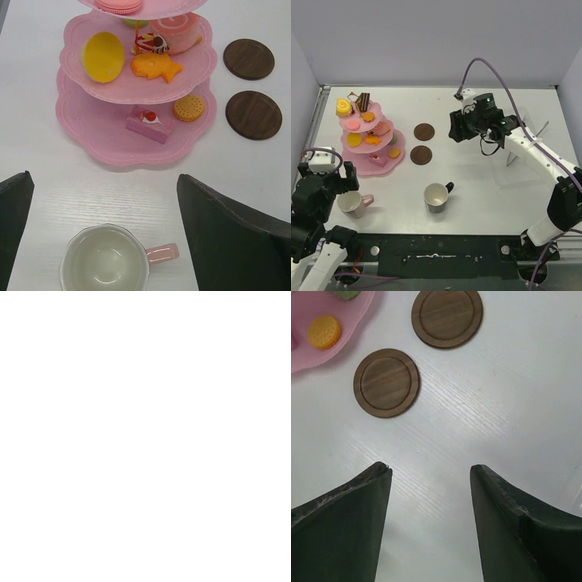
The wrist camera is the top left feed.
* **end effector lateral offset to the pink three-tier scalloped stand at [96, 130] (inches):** left by 1.0
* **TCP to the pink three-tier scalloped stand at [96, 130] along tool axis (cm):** 20.3
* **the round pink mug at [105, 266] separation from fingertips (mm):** 194
